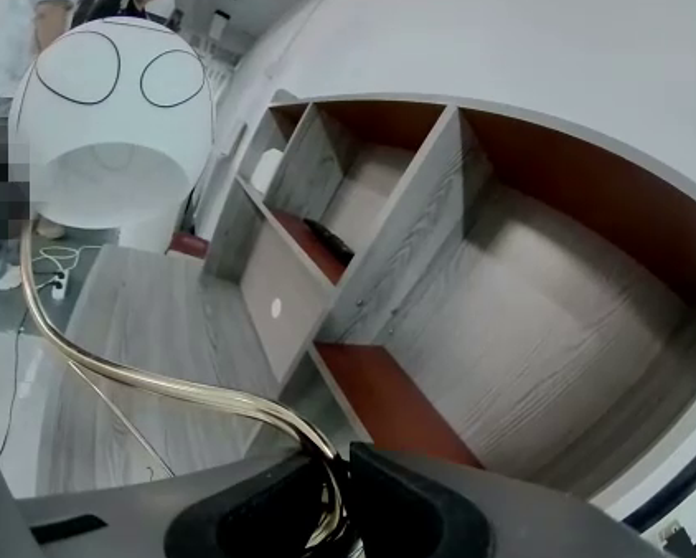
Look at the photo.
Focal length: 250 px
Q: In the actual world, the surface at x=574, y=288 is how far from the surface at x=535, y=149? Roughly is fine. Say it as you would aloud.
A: Fourteen centimetres.
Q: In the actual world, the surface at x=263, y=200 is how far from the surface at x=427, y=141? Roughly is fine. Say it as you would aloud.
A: Thirty-five centimetres.
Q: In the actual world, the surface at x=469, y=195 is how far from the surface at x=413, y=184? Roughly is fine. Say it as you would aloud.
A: Nine centimetres.
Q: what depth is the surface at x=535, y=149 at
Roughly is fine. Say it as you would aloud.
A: Seventeen centimetres.
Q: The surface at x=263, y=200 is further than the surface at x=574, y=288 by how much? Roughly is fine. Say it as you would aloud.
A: Twenty-six centimetres.
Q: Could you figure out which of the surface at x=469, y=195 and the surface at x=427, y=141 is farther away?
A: The surface at x=469, y=195.
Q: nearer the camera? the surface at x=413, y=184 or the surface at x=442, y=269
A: The surface at x=413, y=184.
